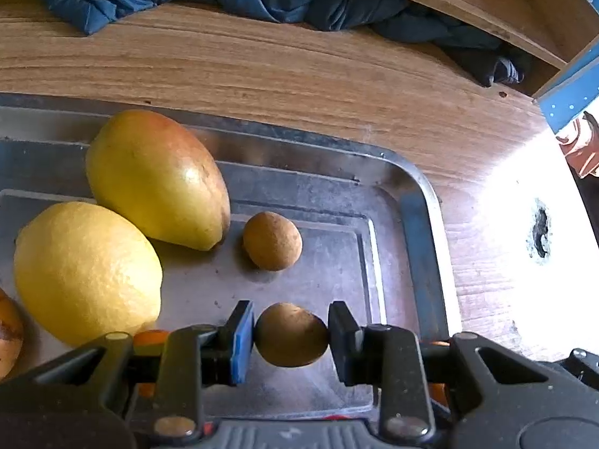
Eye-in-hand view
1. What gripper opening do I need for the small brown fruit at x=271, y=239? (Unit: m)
Probably around 0.026 m.
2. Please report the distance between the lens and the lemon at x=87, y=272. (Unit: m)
About 0.121 m.
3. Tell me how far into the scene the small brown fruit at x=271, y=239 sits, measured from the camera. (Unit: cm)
18.4 cm from the camera.
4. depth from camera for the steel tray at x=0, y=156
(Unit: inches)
Approximately 6.6 in.
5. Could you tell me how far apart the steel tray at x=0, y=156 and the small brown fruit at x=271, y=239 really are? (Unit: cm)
That's roughly 15.3 cm.
